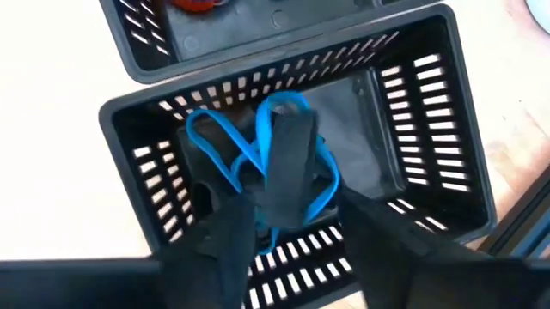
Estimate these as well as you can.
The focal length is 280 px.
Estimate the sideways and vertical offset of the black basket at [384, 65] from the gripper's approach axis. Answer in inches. Right: 2 inches; up: 2 inches.
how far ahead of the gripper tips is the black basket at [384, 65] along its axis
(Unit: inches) Approx. 3 inches.
